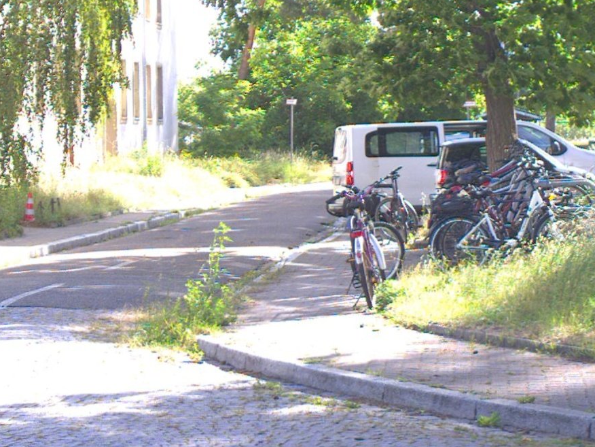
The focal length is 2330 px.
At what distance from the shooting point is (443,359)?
15.6 meters

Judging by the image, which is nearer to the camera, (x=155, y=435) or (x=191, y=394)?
(x=155, y=435)

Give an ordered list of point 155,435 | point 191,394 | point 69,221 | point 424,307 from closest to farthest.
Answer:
1. point 155,435
2. point 191,394
3. point 424,307
4. point 69,221

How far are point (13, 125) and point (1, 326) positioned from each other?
80.7 feet

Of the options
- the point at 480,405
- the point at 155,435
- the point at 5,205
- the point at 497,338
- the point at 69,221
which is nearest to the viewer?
the point at 155,435

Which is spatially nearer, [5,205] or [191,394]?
[191,394]

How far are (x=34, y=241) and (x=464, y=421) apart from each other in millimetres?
23335

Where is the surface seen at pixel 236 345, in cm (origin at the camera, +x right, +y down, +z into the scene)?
(-45, 88, 1704)

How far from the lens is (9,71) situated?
147 ft

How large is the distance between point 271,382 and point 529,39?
21737 millimetres

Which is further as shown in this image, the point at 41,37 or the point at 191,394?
the point at 41,37

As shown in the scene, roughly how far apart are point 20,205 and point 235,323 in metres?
20.3

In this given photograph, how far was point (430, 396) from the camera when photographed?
1379cm

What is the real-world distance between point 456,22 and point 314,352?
16.7 m

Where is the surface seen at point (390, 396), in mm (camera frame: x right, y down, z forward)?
(559, 1034, 14072)

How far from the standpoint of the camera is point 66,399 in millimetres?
14049

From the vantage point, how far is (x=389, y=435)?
12.4 m

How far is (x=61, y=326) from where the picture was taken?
19.8 m

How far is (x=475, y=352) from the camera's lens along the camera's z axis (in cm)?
1607

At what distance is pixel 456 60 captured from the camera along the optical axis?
32788mm

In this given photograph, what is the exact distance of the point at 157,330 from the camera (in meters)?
18.6

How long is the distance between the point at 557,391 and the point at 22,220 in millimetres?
24778

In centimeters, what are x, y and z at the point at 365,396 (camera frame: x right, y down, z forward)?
(42, 106, 1438)
